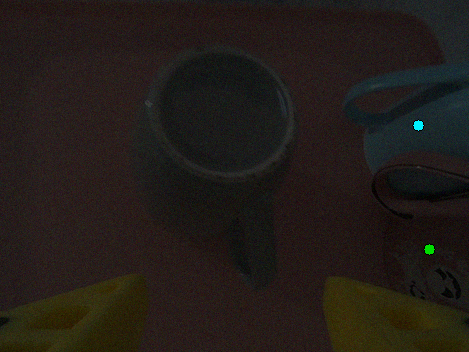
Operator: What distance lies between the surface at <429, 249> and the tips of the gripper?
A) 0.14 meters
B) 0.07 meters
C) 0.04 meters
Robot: A
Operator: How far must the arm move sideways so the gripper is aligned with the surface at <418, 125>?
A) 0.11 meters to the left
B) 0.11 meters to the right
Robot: B
